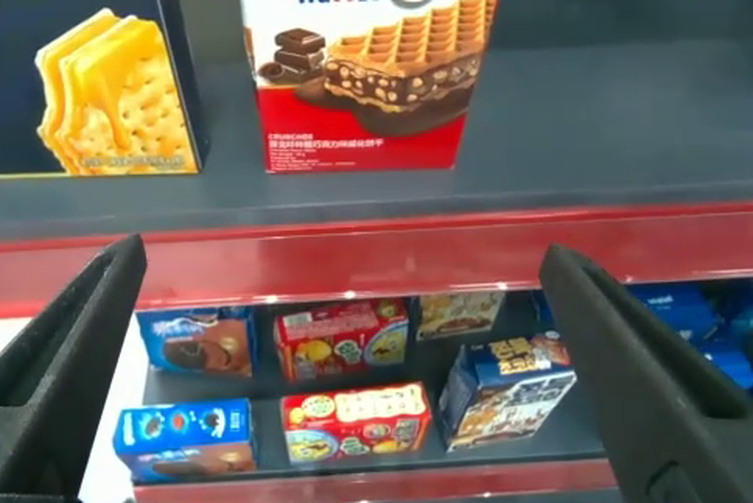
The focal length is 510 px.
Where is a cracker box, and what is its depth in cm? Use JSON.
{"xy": [366, 63], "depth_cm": 21.2}
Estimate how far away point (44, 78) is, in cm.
22.3
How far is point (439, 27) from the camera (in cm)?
20.0
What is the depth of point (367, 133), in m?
0.240
